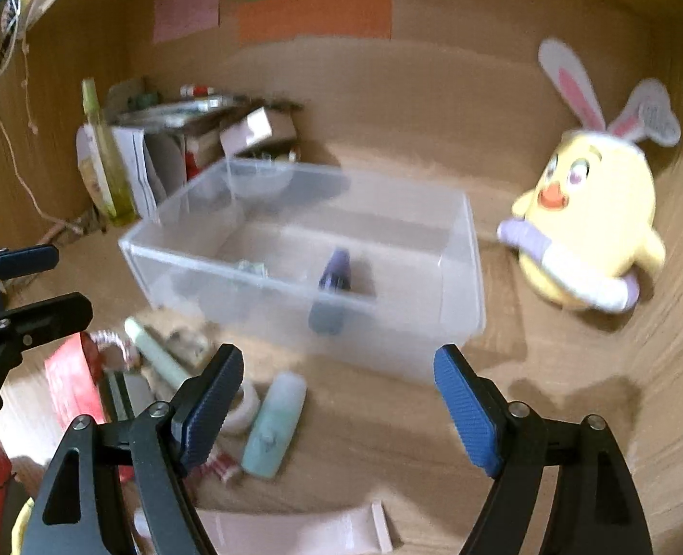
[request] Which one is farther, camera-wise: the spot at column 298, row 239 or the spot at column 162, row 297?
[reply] spot at column 298, row 239
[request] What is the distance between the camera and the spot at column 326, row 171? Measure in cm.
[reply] 27.8
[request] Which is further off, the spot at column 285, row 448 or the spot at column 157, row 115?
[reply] spot at column 157, row 115
